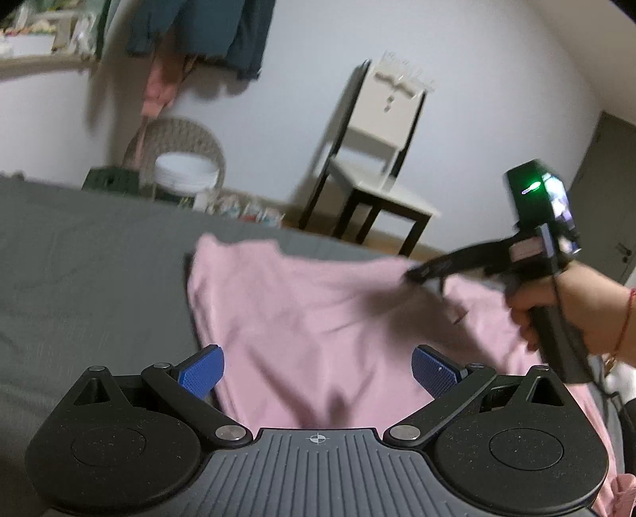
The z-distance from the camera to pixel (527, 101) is 133.9cm.
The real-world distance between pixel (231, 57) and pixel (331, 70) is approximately 48.3cm.
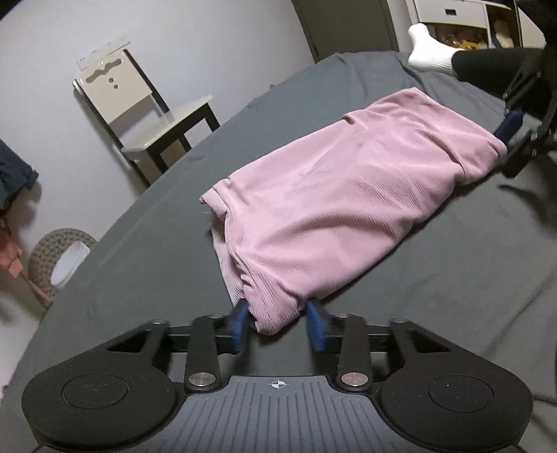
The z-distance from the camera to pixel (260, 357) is 15.3cm.
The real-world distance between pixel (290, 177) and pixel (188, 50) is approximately 168.9cm.
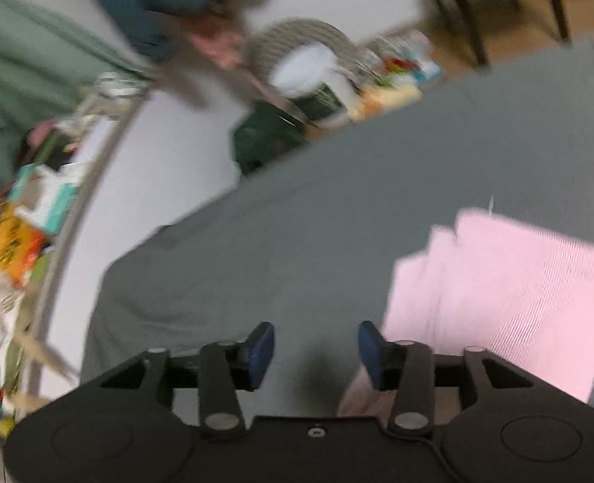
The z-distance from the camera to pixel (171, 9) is 77.3cm.
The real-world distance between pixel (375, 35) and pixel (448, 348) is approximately 147.0cm.
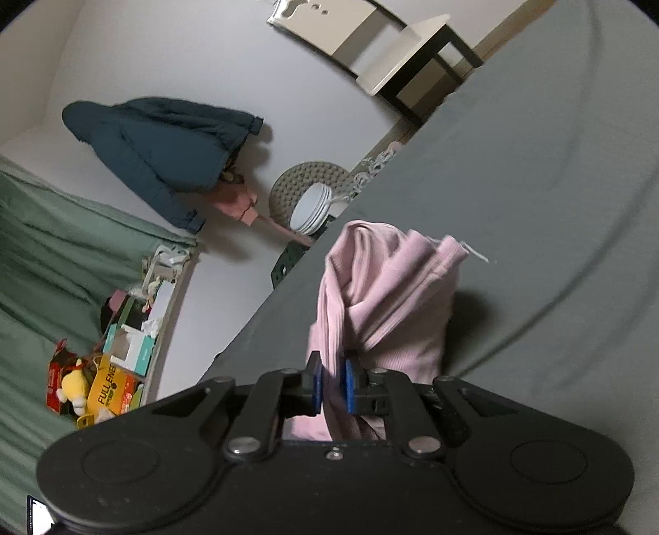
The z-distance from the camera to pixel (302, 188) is 159.9cm.
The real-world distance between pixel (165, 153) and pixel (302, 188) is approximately 77.0cm.
